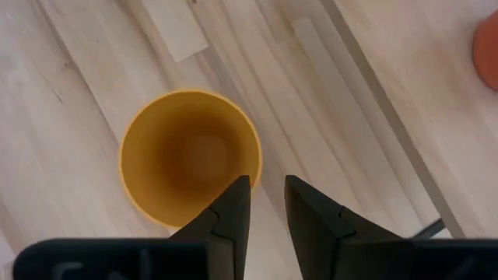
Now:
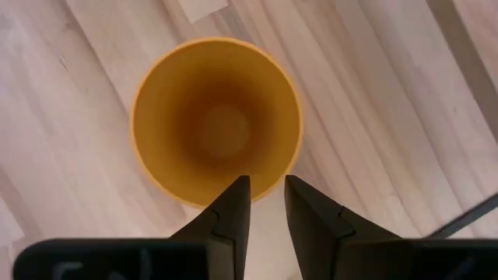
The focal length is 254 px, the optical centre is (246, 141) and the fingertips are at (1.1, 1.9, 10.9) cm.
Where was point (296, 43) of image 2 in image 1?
[269, 79]
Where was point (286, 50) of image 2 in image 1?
[260, 85]
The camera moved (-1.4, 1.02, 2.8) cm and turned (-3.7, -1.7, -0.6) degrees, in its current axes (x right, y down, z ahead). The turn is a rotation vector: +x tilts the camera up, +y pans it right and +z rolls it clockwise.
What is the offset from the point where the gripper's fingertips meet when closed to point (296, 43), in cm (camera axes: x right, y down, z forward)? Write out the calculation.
Same point in image 1: (269, 79)
Lens distortion: small
Corrected for the turn = (269, 79) rotated by (3.7, 1.7, 0.6) degrees = (278, 61)
Disparity in x = 278 - 296 = -18 px
Pixels from centre = 278 - 246 = 32 px
Depth = (focal length · move right - pixels from centre · move ahead) / disparity = (254 · (-1.4) - 32 · 2.8) / (-18) = (-355.6 - 89.6) / (-18) = -445.2 / (-18) = 24.7 cm
Right of the camera = (x - centre x) · depth / focal length = (296 - 246) · 24.7 / 254 = 4.9 cm
Down from the camera = (y - centre y) · depth / focal length = (43 - 141) · 24.7 / 254 = -9.5 cm
Offset = (right, down, depth) - fingertips = (4.9, -9.5, 24.7) - (1.1, 1.9, 10.9) = (3.8, -11.4, 13.8) cm
Would closing now pinch that exact spot? no
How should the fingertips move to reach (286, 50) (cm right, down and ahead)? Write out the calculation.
Same point in image 1: (260, 85)
Lens distortion: small
Corrected for the turn = (260, 85) rotated by (3.7, 1.7, 0.6) degrees = (269, 68)
Disparity in y = 68 - 50 = 18 px
Pixels from centre = 68 - 141 = -73 px
Depth = (focal length · move down - pixels from centre · move ahead) / disparity = (254 · 1.02 - (-73) · 2.8) / 18 = (259.08 - (-204.4)) / 18 = 463.48 / 18 = 25.7 cm
Right of the camera = (x - centre x) · depth / focal length = (286 - 246) · 25.7 / 254 = 4.0 cm
Down from the camera = (y - centre y) · depth / focal length = (50 - 141) · 25.7 / 254 = -9.2 cm
Offset = (right, down, depth) - fingertips = (4.0, -9.2, 25.7) - (1.1, 1.9, 10.9) = (2.9, -11.1, 14.8) cm
Would closing now pinch that exact spot? no
